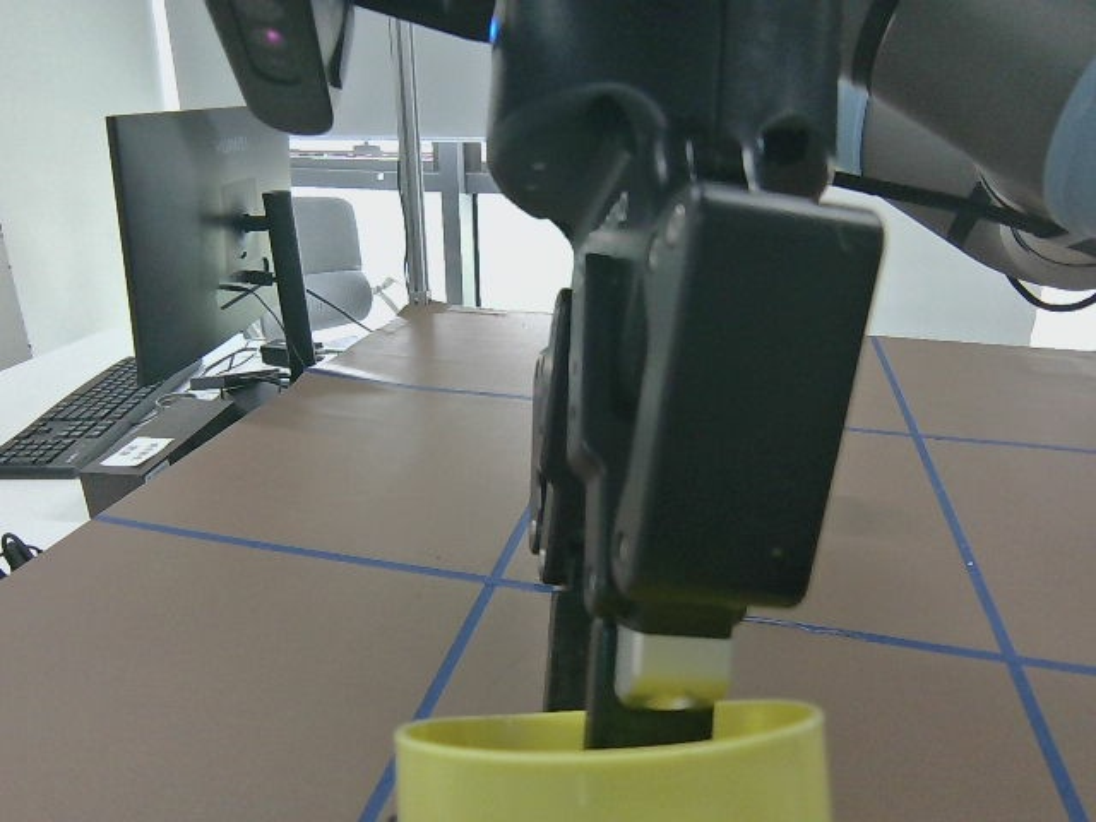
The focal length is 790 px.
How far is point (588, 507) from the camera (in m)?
0.152
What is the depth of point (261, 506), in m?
0.786
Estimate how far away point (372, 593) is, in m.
0.655
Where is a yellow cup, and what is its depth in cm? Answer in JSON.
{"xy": [476, 769], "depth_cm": 11.8}
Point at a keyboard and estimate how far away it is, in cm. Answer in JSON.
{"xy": [100, 411], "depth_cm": 111.5}
